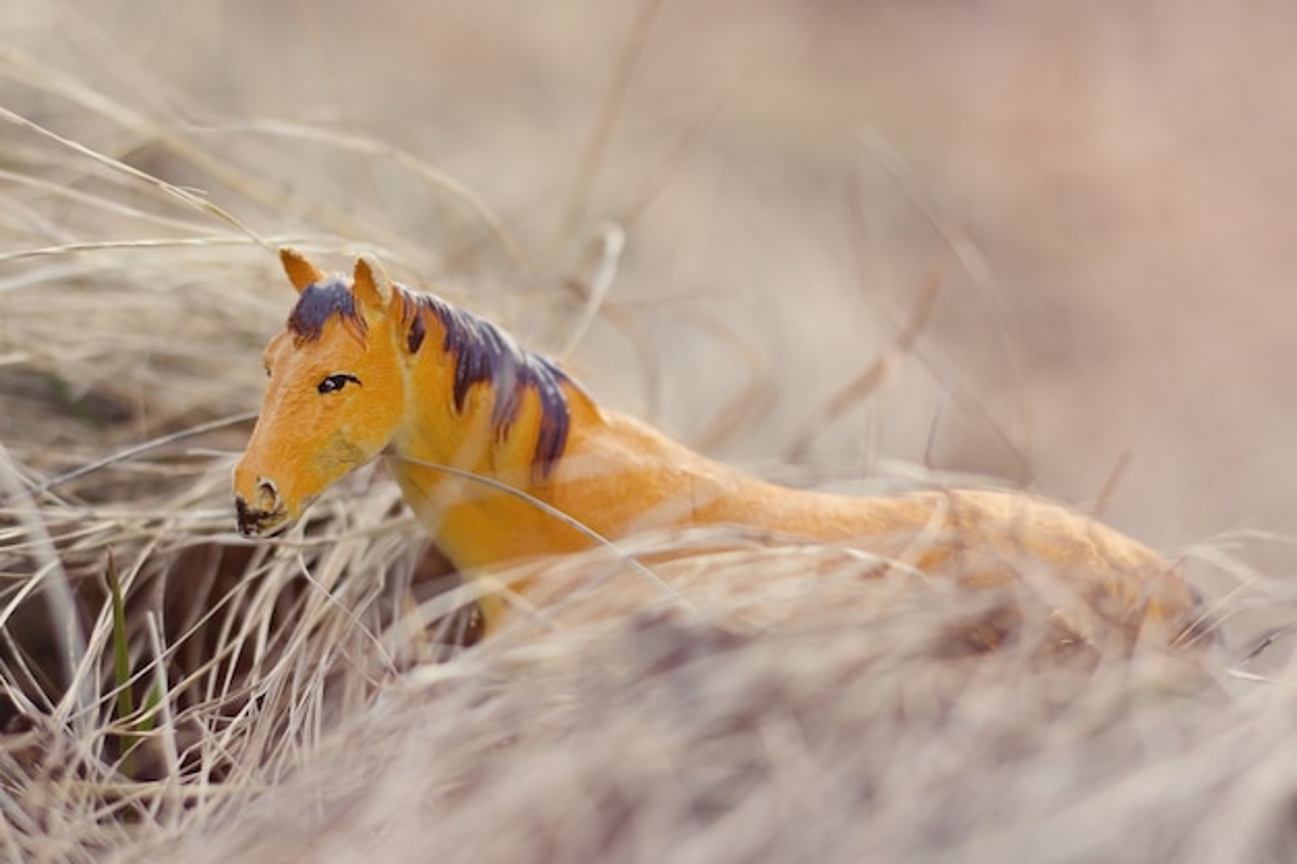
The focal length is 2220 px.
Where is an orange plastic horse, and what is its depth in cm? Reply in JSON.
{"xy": [599, 465], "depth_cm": 25.0}
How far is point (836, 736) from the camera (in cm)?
22.6
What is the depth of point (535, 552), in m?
0.25
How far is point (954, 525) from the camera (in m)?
0.25
